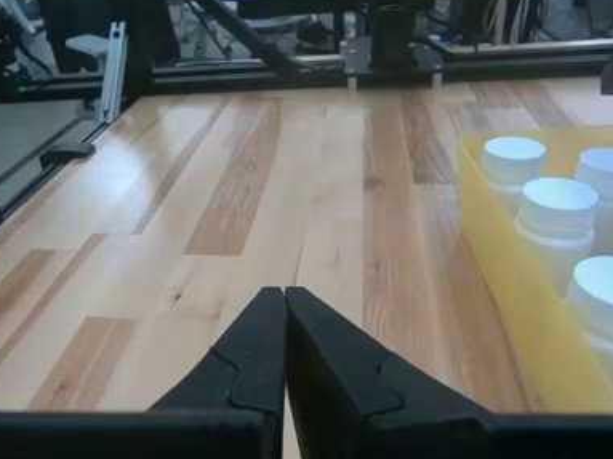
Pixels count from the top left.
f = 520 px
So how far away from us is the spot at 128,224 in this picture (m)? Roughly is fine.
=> 0.43 m
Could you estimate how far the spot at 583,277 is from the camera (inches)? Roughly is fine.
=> 9 in
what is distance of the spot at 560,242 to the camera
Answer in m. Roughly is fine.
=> 0.29 m
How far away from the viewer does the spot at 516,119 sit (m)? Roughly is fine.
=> 0.58 m
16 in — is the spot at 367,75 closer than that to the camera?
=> no
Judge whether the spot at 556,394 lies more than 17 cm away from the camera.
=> yes
